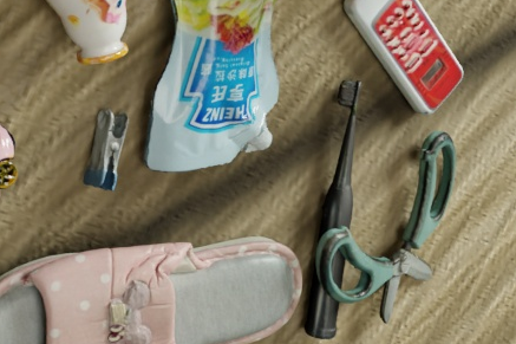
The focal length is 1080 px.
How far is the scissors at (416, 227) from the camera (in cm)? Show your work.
Edge pixels: (454, 145), (322, 288)
Physical size across the view ~ 16.1 cm
Size in the image = sqrt((454 - 322)**2 + (288 - 145)**2) = 195 px
Distance from the camera = focal length * physical size / size in the image = 1080 * 16.1 / 195 = 89.2 cm
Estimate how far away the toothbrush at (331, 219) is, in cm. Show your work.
Edge pixels: (354, 80), (318, 338)
Physical size across the view ~ 21.2 cm
Size in the image = sqrt((354 - 318)**2 + (338 - 80)**2) = 260 px
Distance from the camera = focal length * physical size / size in the image = 1080 * 21.2 / 260 = 88.1 cm
